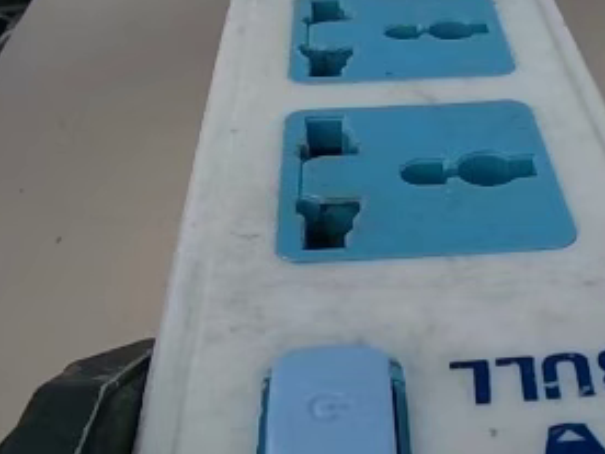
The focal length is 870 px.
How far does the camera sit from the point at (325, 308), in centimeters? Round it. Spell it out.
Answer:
nine centimetres
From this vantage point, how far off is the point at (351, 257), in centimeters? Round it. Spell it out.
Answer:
nine centimetres
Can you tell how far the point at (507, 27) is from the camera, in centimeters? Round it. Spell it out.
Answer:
fourteen centimetres
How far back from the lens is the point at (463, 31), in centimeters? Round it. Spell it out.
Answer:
fourteen centimetres
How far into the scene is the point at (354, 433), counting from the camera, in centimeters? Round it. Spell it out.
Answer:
seven centimetres
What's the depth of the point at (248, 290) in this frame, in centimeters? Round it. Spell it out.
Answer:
nine centimetres
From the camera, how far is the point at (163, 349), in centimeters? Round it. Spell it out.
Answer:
eight centimetres
